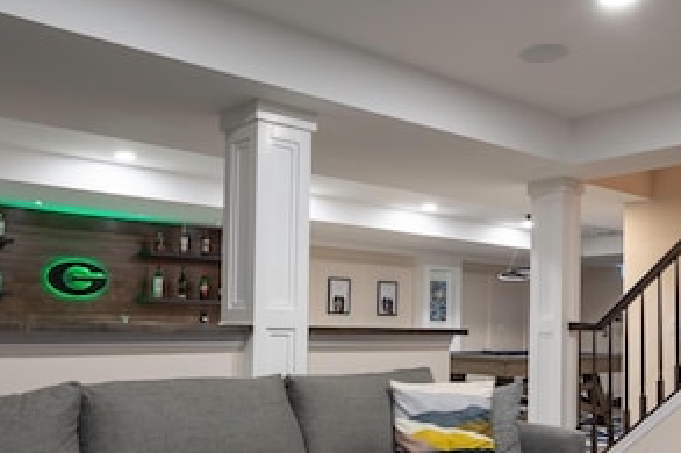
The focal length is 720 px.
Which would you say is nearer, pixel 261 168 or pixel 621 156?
pixel 261 168

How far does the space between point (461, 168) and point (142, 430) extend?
10.4 feet

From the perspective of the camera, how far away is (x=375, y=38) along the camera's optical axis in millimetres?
3641

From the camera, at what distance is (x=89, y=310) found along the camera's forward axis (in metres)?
6.72

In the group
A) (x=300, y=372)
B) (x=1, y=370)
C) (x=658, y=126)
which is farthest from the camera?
(x=658, y=126)

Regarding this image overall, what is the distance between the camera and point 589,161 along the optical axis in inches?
189

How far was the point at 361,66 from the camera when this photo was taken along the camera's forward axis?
12.4 feet

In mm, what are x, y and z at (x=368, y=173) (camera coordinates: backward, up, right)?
(-5207, 357, 196)

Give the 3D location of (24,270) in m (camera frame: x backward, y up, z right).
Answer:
(-6.42, -0.41, -2.81)

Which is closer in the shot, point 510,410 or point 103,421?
point 103,421

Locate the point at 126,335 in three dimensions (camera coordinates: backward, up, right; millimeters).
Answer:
(-3162, -491, -948)

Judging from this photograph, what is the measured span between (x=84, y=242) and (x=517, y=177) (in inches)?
157

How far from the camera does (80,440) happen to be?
237cm

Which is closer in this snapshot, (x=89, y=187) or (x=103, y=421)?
(x=103, y=421)

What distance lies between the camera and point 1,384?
2.78 metres

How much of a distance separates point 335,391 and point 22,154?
3556 mm

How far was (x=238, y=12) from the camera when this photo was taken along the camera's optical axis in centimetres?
334

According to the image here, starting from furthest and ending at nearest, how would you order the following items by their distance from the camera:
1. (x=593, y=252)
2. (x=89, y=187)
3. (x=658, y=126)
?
(x=593, y=252) → (x=89, y=187) → (x=658, y=126)

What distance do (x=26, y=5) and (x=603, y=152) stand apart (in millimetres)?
3450

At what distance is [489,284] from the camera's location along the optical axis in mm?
11281

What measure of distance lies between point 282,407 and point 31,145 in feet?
11.3

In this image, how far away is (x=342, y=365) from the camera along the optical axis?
4.01 meters

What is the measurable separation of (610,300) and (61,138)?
1016 cm
